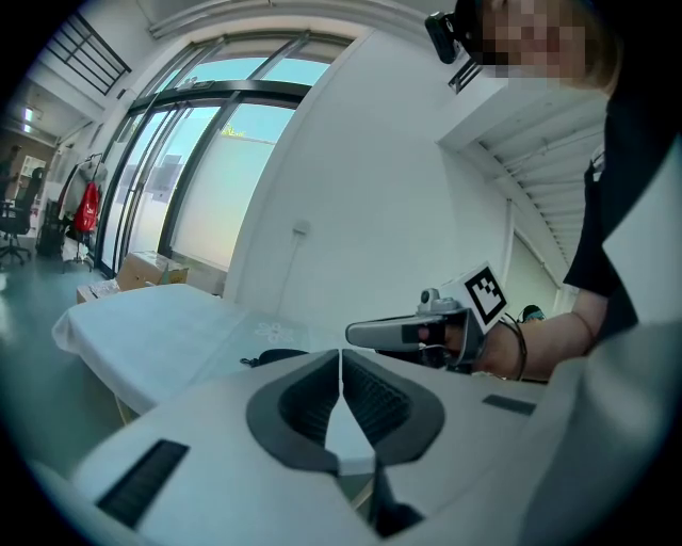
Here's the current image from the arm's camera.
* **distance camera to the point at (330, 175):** 982 millimeters.
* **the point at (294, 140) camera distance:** 928 millimeters.
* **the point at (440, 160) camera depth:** 1099 millimeters.
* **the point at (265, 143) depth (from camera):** 1197 millimeters.
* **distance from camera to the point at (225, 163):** 1156 millimeters.
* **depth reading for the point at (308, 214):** 979 millimeters.
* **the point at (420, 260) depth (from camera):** 1100 millimeters.
